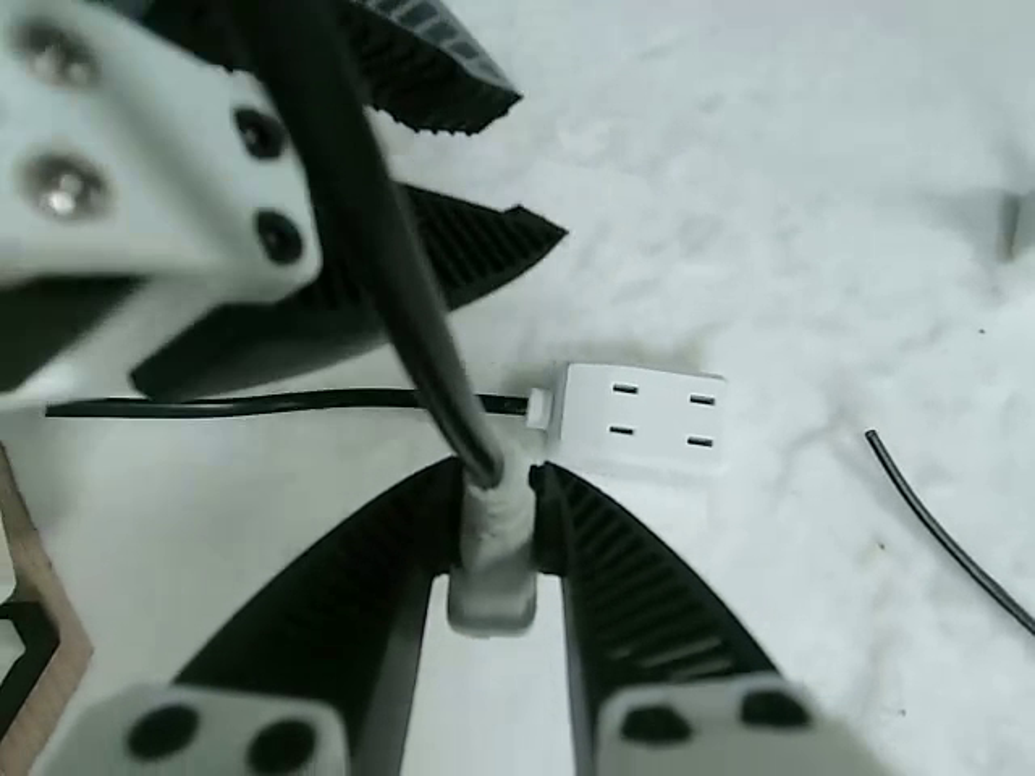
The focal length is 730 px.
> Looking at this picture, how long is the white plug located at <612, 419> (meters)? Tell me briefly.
At its longest, the white plug located at <612, 419> measures roughly 0.054 m.
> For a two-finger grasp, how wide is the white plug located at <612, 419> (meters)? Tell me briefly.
The physical width of the white plug located at <612, 419> comes out to 0.031 m.
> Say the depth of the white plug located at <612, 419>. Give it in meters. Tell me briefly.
Along the camera's viewing axis, the white plug located at <612, 419> is 0.211 m out.
